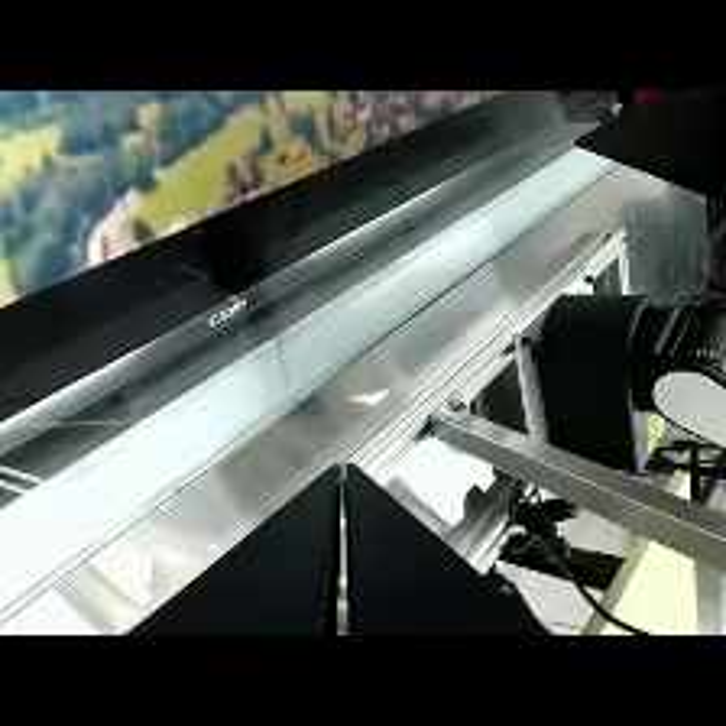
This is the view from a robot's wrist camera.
the spot at (43, 461) camera range: 320 mm
deeper of the spot at (254, 257) and the spot at (377, 280): the spot at (377, 280)
depth of the spot at (711, 267): 1079 mm
